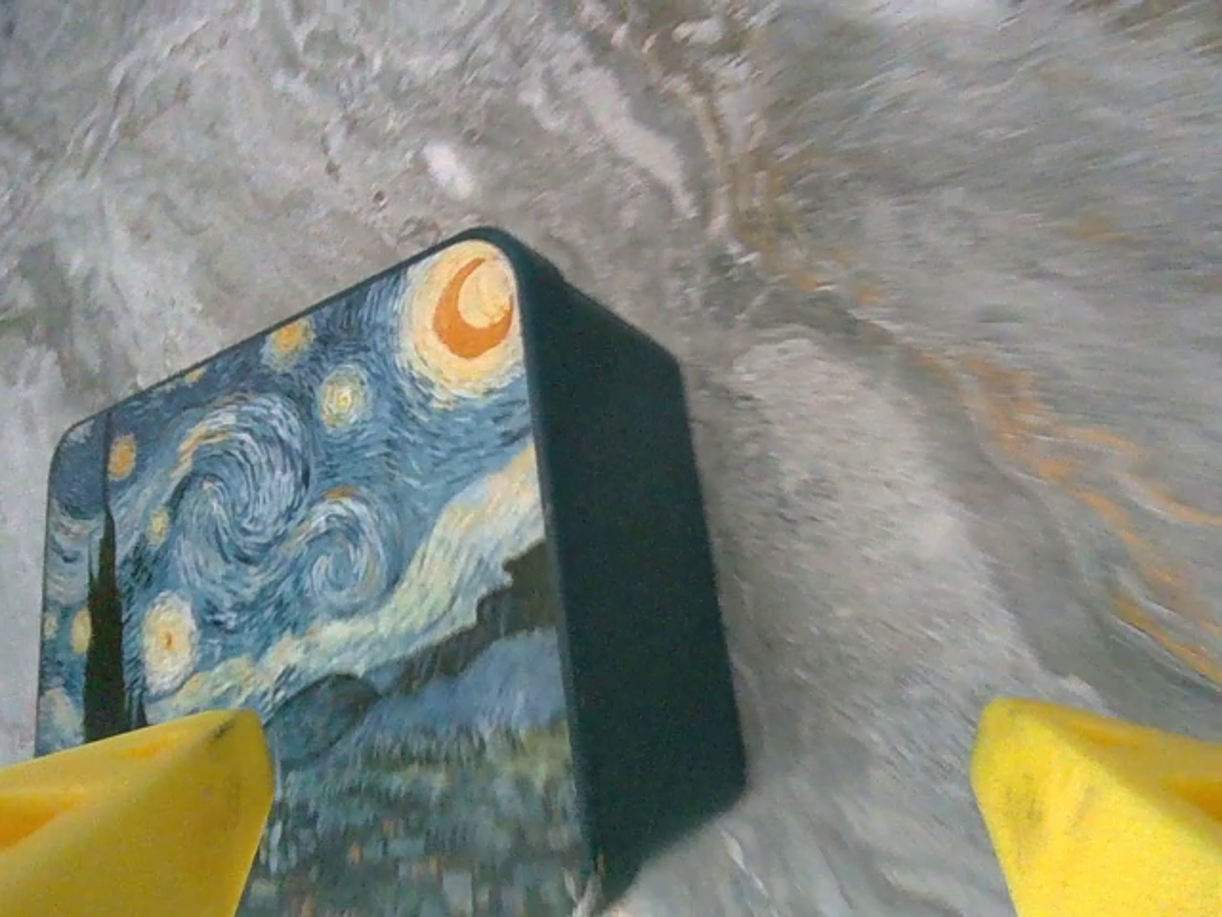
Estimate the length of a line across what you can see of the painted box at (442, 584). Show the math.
Physical span: about 18.3 cm
Opposite edges: (42, 651), (707, 541)
Span in the image = sqrt((707 - 42)^2 + (651 - 541)^2) = 674 px
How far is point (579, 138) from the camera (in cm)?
23.5
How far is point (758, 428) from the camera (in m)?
0.19
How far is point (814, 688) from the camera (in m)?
0.17
